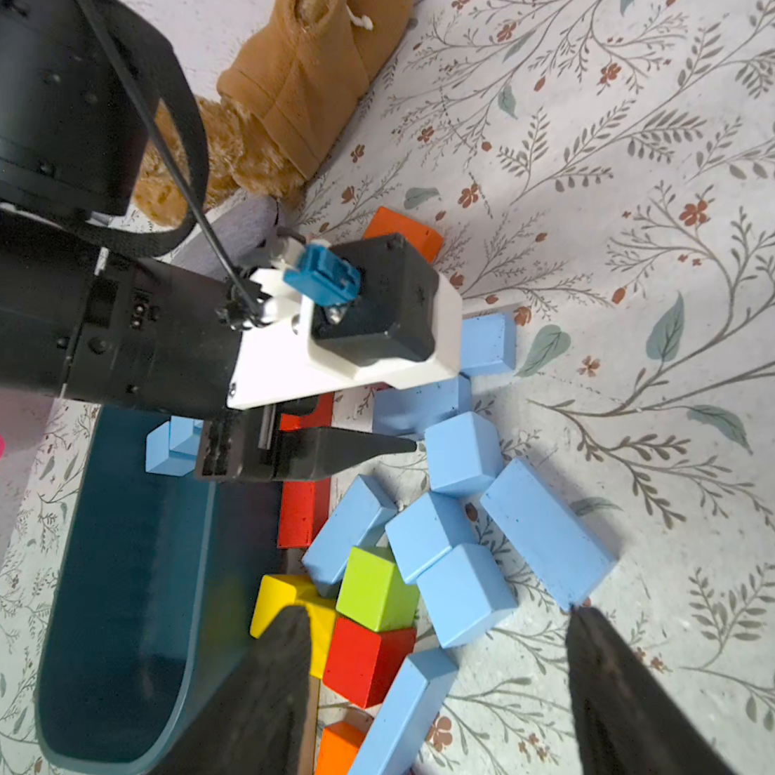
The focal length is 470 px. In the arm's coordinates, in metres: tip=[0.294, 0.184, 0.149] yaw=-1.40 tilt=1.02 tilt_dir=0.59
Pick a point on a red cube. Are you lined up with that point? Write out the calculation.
Red cube: pixel (368, 660)
Spot straight below the gripper: (621, 619)
Gap right in the image ≈ -0.112 m
Gap up in the image ≈ -0.018 m
Image right, in the arm's axes = (cos(yaw), sin(yaw)) = (cos(-1.40), sin(-1.40)) = (0.170, -0.985)
Image up, in the arm's axes = (-sin(yaw), cos(yaw)) = (0.985, 0.170)
Move = gap right * image right + gap up * image up = -0.112 * (0.170, -0.985) + (-0.018) * (0.985, 0.170) = (-0.037, 0.107) m
Goal = tip + move = (0.294, 0.184) + (-0.037, 0.107) = (0.257, 0.291) m
Distance to move = sqrt((-0.037)^2 + 0.107^2) = 0.113 m
Lined up (within 0.02 m)? 0.113 >= 0.02, so no
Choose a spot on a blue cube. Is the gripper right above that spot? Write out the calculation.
Blue cube: pixel (472, 590)
Spot straight below the gripper: (621, 619)
Gap right in the image ≈ -0.055 m
Gap up in the image ≈ 0.010 m
Image right, in the arm's axes = (cos(yaw), sin(yaw)) = (cos(-1.40), sin(-1.40)) = (0.170, -0.985)
Image up, in the arm's axes = (-sin(yaw), cos(yaw)) = (0.985, 0.170)
Move = gap right * image right + gap up * image up = -0.055 * (0.170, -0.985) + 0.010 * (0.985, 0.170) = (0.000, 0.056) m
Goal = tip + move = (0.294, 0.184) + (0.000, 0.056) = (0.294, 0.240) m
Distance to move = sqrt(0.000^2 + 0.056^2) = 0.056 m
Lined up (within 0.02 m)? 0.056 >= 0.02, so no
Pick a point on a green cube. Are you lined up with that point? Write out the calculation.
Green cube: pixel (376, 590)
Spot straight below the gripper: (621, 619)
Gap right in the image ≈ -0.109 m
Gap up in the image ≈ 0.010 m
Image right, in the arm's axes = (cos(yaw), sin(yaw)) = (cos(-1.40), sin(-1.40)) = (0.170, -0.985)
Image up, in the arm's axes = (-sin(yaw), cos(yaw)) = (0.985, 0.170)
Move = gap right * image right + gap up * image up = -0.109 * (0.170, -0.985) + 0.010 * (0.985, 0.170) = (-0.009, 0.109) m
Goal = tip + move = (0.294, 0.184) + (-0.009, 0.109) = (0.285, 0.293) m
Distance to move = sqrt((-0.009)^2 + 0.109^2) = 0.109 m
Lined up (within 0.02 m)? 0.109 >= 0.02, so no
